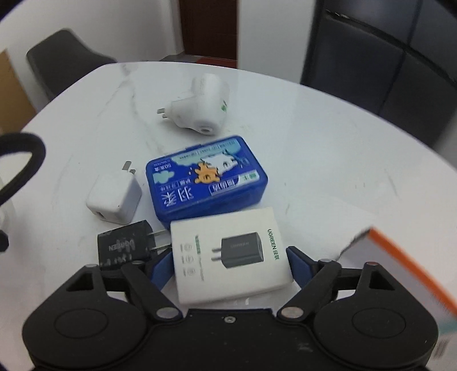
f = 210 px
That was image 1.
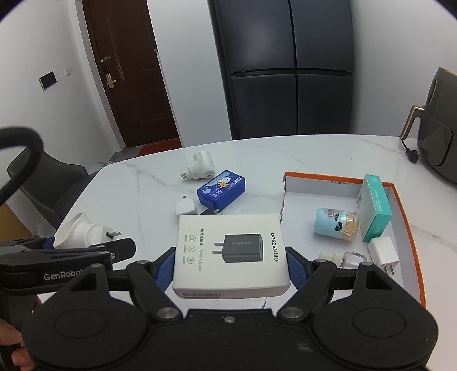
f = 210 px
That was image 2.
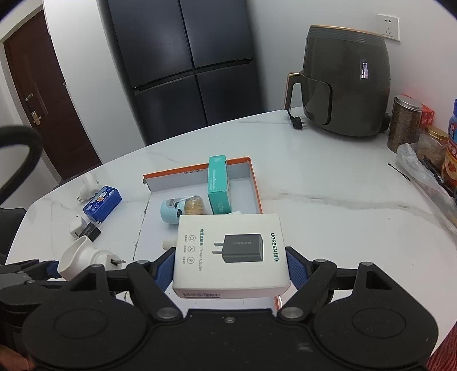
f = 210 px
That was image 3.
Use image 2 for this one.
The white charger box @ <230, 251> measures seven centimetres across.
